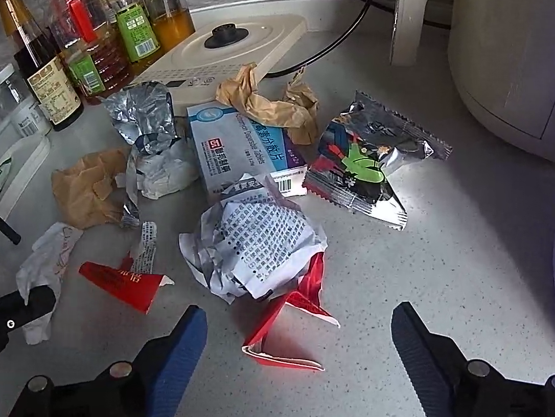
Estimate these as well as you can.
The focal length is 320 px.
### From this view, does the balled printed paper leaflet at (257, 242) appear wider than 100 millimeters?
No

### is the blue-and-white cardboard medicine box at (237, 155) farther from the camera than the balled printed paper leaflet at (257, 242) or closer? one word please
Farther

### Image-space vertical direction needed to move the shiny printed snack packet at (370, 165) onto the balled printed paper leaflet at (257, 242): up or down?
Down

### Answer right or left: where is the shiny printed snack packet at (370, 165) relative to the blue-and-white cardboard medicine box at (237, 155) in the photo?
Right

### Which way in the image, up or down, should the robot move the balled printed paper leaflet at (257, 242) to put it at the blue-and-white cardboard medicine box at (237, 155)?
Up

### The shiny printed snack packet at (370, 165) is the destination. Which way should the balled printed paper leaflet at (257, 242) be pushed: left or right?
Right

